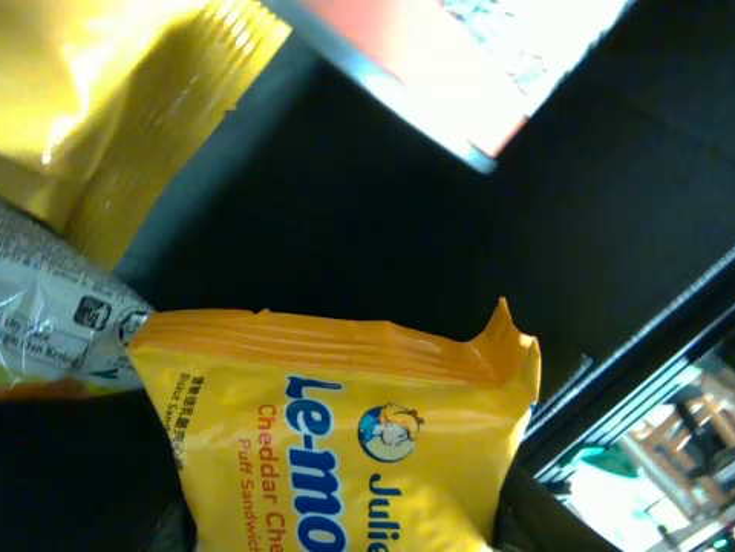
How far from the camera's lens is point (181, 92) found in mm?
86

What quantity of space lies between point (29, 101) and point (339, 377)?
6.1cm

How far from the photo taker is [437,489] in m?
0.067

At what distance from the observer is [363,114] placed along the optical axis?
126 millimetres

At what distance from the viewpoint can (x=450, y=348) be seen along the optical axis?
77mm

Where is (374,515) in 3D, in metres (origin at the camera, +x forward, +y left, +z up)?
(0.068, -0.001, -0.033)

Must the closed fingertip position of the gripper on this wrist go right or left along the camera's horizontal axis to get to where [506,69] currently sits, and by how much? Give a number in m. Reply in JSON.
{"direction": "right", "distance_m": 0.022}

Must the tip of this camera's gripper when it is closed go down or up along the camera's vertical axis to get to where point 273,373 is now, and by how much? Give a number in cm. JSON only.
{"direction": "up", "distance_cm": 2.0}

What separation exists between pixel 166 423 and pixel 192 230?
0.228ft

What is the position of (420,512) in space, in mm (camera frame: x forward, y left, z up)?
(68, -7, -32)

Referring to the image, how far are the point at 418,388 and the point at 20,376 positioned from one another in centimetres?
7.0

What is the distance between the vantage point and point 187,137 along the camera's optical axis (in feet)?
0.298

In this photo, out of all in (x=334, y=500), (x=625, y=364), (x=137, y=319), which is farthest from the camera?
(x=625, y=364)

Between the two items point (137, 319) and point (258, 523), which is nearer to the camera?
point (258, 523)

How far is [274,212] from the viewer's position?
0.133 m

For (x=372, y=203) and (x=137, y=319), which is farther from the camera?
(x=372, y=203)

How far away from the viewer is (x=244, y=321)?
0.078 meters

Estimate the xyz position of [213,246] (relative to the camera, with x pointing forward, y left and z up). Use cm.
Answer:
(13.1, 4.1, 0.8)

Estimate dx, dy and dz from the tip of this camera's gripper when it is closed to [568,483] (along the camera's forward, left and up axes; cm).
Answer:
(25.6, -14.6, -11.0)

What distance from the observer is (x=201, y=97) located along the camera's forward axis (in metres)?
0.087

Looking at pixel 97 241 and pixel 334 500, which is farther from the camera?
pixel 97 241

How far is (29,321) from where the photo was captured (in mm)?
82

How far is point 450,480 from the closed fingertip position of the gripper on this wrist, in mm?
34

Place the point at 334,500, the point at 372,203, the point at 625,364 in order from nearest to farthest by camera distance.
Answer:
the point at 334,500
the point at 372,203
the point at 625,364

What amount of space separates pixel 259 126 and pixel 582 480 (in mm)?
335

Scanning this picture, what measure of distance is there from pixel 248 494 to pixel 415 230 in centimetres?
10.6
